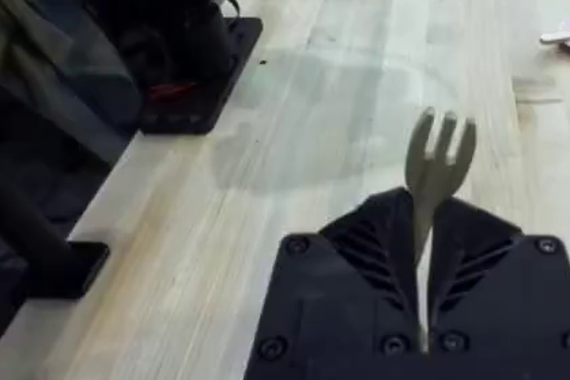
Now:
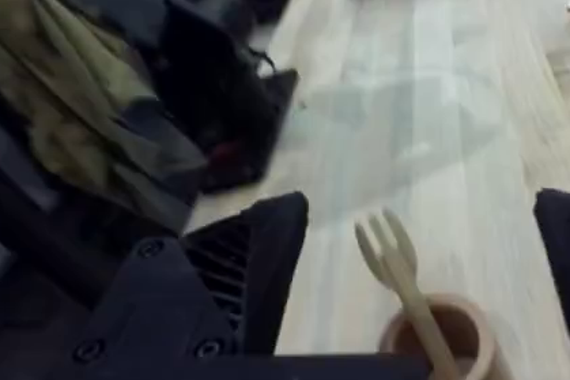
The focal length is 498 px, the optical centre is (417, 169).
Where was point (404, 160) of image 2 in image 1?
[360, 148]
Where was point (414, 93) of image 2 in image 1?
[380, 82]
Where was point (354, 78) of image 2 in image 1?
[322, 47]
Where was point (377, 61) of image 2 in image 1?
[348, 36]
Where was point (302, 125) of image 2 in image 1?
[258, 83]
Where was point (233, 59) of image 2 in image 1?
[205, 3]
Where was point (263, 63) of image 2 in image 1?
[226, 1]
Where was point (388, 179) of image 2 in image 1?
[341, 164]
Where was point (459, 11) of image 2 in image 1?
[437, 7]
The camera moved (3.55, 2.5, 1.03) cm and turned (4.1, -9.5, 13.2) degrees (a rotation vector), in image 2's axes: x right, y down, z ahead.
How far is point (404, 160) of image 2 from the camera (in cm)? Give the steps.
In image 1: (360, 148)
Lens distortion: small
Without the rotation = (360, 148) rotated by (-4.1, 9.5, -13.2) degrees = (443, 187)
Parallax in x = 443 - 404 = 39 px
Pixels from centre = 443 - 417 = 26 px
Depth = (focal length * move right - pixels from centre * move ahead) / parallax = (498 * 3.55 - 26 * 1.03) / 39 = (1767.9 - 26.78) / 39 = 1741.12 / 39 = 44.6 cm
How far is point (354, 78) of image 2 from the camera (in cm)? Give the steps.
In image 1: (322, 47)
Lens distortion: small
Without the rotation = (322, 47) rotated by (-4.1, 9.5, -13.2) degrees = (385, 101)
Parallax in x = 385 - 354 = 31 px
Pixels from centre = 385 - 417 = -32 px
Depth = (focal length * move right - pixels from centre * move ahead) / parallax = (498 * 3.55 - (-32) * 1.03) / 31 = (1767.9 - (-32.96)) / 31 = 1800.86 / 31 = 58.1 cm
